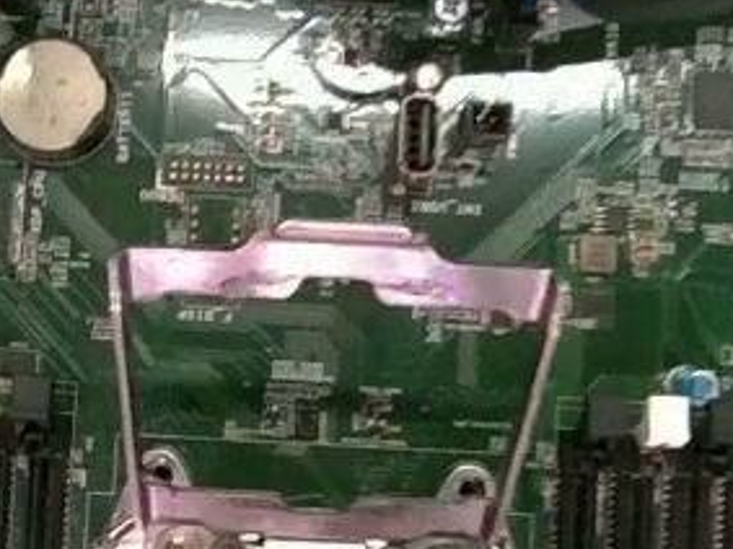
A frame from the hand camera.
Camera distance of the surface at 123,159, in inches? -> Estimated at 7.3 in.
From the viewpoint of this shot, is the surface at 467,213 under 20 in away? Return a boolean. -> True
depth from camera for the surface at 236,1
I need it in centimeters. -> The depth is 19.2 cm.
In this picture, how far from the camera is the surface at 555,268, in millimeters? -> The camera is 191 mm from the surface at 555,268.
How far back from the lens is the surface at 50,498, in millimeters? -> Maybe 174 mm.
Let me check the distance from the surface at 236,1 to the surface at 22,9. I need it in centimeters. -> 3.9 cm or so.
